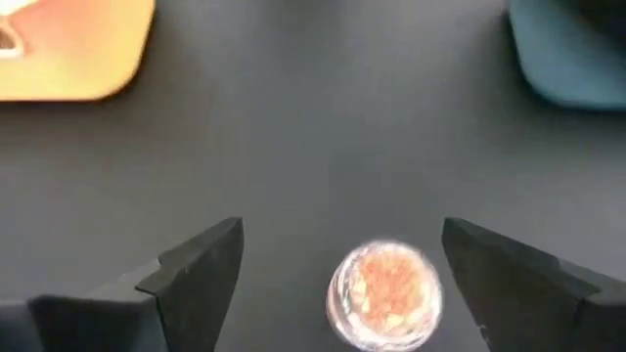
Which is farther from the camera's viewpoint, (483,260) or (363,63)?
(363,63)

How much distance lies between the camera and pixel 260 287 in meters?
0.156

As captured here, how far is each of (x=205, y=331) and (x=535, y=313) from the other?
0.077m

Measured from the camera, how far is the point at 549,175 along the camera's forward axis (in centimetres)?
18.4

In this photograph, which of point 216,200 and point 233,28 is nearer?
point 216,200

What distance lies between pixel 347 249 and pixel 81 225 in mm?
144

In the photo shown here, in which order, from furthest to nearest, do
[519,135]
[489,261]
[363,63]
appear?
1. [363,63]
2. [519,135]
3. [489,261]

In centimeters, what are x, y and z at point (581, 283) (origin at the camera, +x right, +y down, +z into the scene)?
(5.6, 2.2, 6.5)

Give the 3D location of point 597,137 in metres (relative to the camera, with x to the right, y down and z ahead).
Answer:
(0.177, -0.025, 0.196)

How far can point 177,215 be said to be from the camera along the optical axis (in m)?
0.173

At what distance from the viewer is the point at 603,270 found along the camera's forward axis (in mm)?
160

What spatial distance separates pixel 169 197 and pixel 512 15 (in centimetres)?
26.5

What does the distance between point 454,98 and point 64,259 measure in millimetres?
246

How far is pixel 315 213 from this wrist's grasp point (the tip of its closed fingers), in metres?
0.065

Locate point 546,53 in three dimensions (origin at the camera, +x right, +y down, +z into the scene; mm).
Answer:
(145, -77, 196)

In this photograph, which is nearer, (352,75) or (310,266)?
(310,266)

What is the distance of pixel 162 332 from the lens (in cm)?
6.1

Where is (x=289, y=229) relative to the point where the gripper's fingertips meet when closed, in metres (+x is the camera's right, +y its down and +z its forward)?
(-0.024, 0.009, 0.060)

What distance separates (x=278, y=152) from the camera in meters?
0.191

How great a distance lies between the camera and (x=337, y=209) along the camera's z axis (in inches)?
6.88

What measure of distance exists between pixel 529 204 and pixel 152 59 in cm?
26.1

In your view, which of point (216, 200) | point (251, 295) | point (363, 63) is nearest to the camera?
point (251, 295)

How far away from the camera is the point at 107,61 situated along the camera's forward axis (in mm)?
192

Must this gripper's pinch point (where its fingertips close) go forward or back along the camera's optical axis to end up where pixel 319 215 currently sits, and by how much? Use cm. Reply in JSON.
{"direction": "forward", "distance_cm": 6.4}

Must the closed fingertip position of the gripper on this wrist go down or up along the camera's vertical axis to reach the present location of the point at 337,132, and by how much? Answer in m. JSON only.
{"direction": "up", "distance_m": 0.046}

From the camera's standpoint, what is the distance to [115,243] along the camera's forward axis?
16.6 centimetres

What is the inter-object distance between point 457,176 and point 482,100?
6.3 cm
